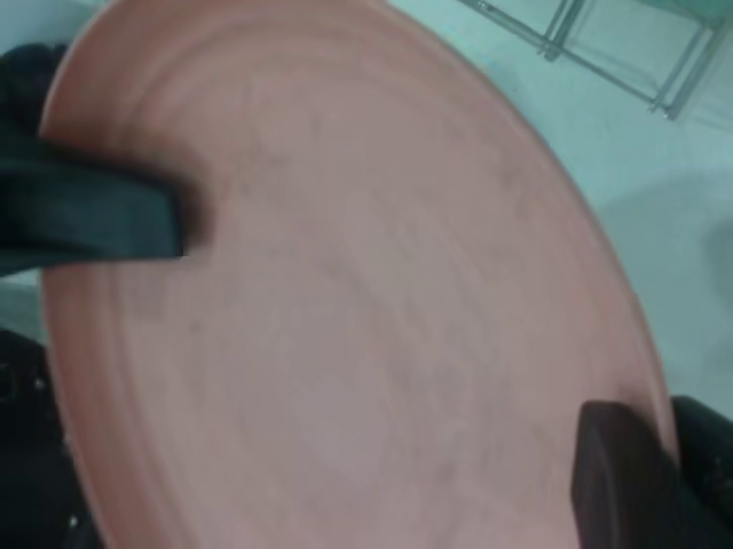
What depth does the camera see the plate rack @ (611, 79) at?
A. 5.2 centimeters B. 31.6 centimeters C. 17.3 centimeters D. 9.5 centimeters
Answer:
B.
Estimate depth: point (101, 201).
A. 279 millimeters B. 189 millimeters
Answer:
B.
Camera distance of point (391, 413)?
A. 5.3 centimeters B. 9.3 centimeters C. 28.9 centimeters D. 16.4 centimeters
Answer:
D.
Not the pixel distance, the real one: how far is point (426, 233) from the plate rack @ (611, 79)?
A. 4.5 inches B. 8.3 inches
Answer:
B.
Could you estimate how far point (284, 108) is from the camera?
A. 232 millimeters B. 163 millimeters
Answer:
B.
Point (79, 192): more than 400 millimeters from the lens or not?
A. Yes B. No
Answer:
B.
